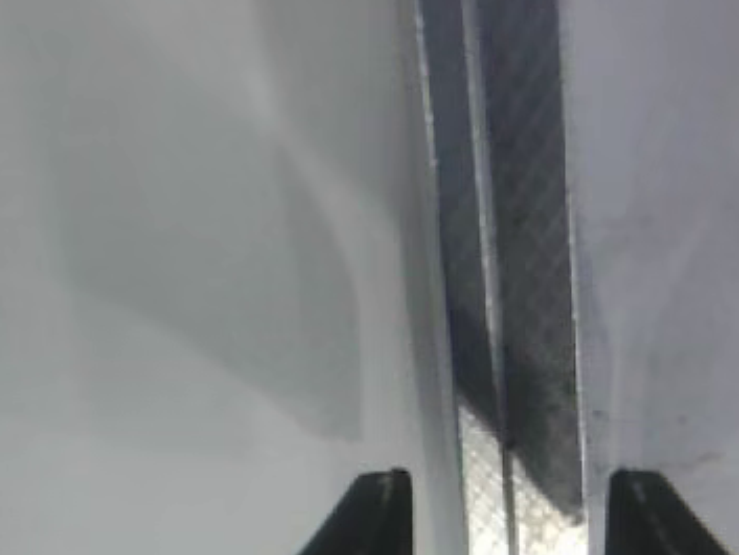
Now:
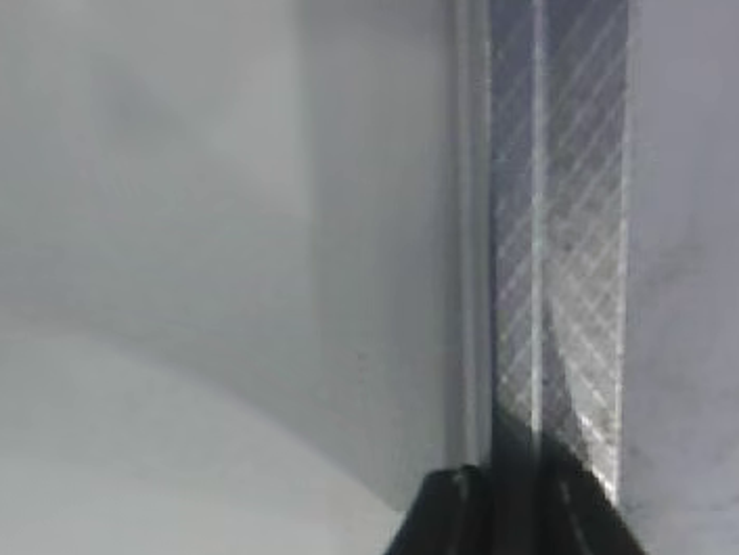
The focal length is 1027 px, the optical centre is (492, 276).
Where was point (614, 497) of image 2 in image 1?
[585, 458]
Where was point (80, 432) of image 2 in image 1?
[91, 406]
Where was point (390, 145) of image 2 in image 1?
[355, 135]
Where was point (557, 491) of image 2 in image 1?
on the gripper
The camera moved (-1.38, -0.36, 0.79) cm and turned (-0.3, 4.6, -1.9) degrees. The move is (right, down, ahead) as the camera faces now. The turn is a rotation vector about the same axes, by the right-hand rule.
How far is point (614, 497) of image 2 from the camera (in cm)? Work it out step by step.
Same point in image 1: (585, 458)
Lens distortion: small
With the camera's turn undone = (585, 458) rotated by (0.3, -4.6, 1.9) degrees = (496, 453)
Parallax in x = 496 - 614 = -118 px
Pixels from centre = 496 - 492 = 4 px
Depth = (focal length * move right - pixels from centre * move ahead) / parallax = (1027 * (-1.38) - 4 * 0.79) / (-118) = (-1417.26 - 3.16) / (-118) = -1420.42 / (-118) = 12.0 cm
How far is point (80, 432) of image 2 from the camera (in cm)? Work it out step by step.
Same point in image 1: (91, 406)
Lens distortion: small
With the camera's turn undone = (91, 406) rotated by (0.3, -4.6, 1.9) degrees = (-11, 390)
Parallax in x = -11 - 80 = -91 px
Pixels from centre = -11 - 492 = -503 px
Depth = (focal length * move right - pixels from centre * move ahead) / parallax = (1027 * (-1.38) - (-503) * 0.79) / (-91) = (-1417.26 - (-397.37)) / (-91) = -1019.89 / (-91) = 11.2 cm
